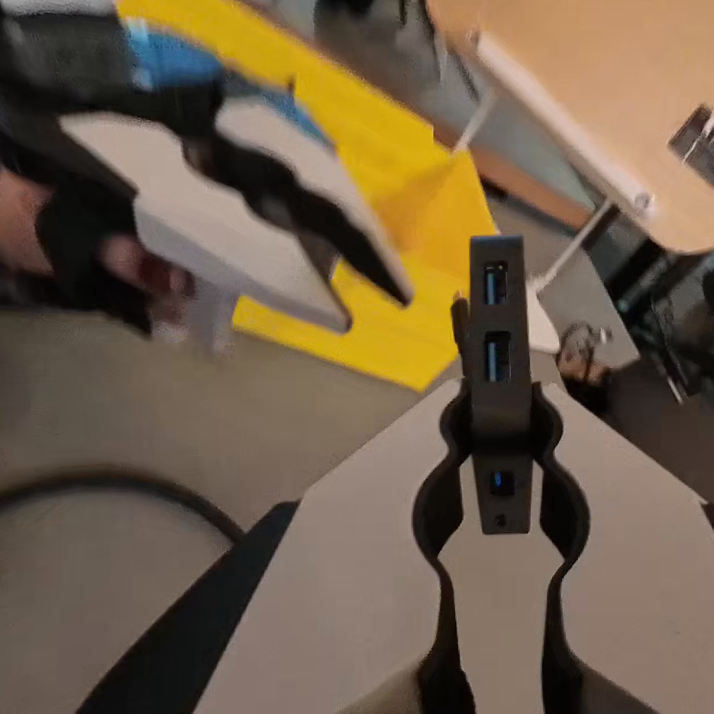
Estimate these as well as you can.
camera-to-pixel (x=366, y=77) distance: 70.4 centimetres
pixel (x=328, y=178) vs pixel (x=11, y=402) nearer camera: Pixel (x=328, y=178)
pixel (x=328, y=178) → pixel (x=296, y=486) length: 18.9 centimetres
pixel (x=189, y=221) range from camera: 18.8 centimetres
